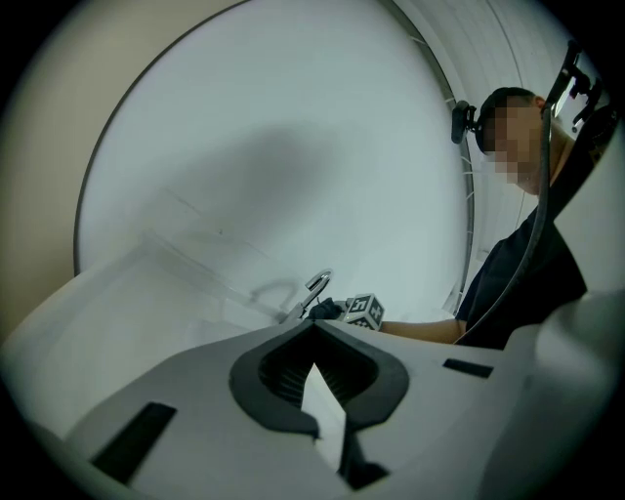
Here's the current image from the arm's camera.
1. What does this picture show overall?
A fisheye view past a grey gripper shows a person in a dark top with a head-mounted device, reaching toward a curved metallic object in front of a large pale round surface.
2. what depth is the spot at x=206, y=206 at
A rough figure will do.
Maybe 0.33 m.
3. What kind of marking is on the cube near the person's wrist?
The cube has blocky black-and-white square patterns, like fiducial markers.
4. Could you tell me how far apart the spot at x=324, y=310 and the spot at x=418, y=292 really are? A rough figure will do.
1.11 m or so.
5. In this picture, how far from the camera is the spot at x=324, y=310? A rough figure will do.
That's 0.41 m.
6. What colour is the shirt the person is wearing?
Black or very dark
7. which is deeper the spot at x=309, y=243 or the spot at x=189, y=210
My answer is the spot at x=309, y=243.
